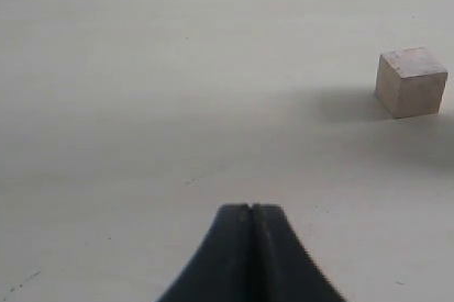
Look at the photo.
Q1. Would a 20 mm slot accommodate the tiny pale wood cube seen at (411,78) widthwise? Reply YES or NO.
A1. NO.

